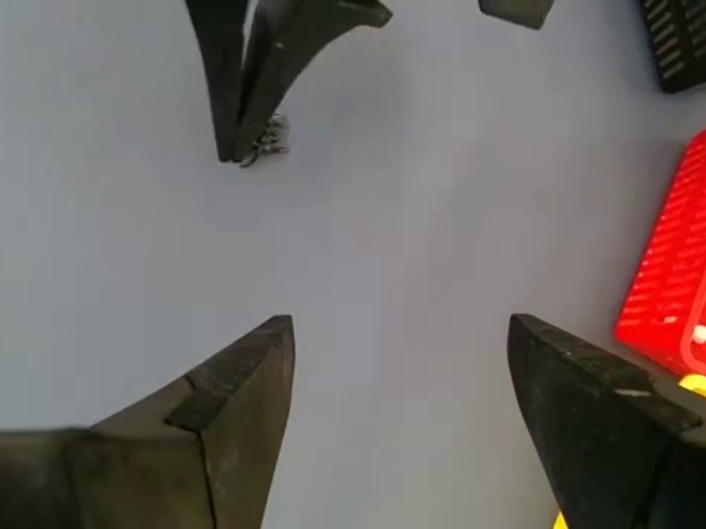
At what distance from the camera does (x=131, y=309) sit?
0.204 metres

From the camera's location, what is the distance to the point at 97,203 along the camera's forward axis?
0.206m

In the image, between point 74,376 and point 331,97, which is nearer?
point 74,376

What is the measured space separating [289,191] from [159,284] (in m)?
0.070

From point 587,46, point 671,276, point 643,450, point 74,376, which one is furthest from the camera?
point 587,46

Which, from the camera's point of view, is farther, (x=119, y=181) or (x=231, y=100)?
(x=119, y=181)

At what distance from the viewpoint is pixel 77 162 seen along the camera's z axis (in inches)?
8.11

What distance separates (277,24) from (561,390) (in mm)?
131

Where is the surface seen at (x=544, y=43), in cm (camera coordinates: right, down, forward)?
(10.5, -12.1, 25.8)

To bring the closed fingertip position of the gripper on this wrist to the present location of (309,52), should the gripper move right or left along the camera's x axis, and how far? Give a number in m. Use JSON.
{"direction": "left", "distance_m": 0.025}

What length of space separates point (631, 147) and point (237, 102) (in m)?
0.217

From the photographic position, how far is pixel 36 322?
0.196m

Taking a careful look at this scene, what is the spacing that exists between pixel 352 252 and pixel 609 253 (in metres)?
0.138

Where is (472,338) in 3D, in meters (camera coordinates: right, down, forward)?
(0.058, 0.036, 0.231)

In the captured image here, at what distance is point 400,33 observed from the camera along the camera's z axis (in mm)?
242

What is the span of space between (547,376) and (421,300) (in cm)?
14.0

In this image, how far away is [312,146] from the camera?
22.7 centimetres

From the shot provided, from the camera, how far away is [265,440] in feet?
0.270

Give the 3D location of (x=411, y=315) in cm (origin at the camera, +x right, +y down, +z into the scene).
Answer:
(2.8, 2.4, 22.6)

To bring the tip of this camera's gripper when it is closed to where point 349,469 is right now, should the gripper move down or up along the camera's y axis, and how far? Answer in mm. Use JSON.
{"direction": "down", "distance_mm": 73}

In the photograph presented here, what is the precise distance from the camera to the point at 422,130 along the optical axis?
23.8 centimetres

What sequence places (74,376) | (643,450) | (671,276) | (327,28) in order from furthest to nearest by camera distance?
(671,276)
(74,376)
(327,28)
(643,450)

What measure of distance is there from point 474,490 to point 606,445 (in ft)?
0.560

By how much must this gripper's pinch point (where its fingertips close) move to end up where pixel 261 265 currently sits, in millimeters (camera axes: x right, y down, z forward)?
(-53, -18, 107)

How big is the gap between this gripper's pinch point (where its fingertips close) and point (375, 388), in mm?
117

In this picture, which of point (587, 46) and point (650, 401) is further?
point (587, 46)

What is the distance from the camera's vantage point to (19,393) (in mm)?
192
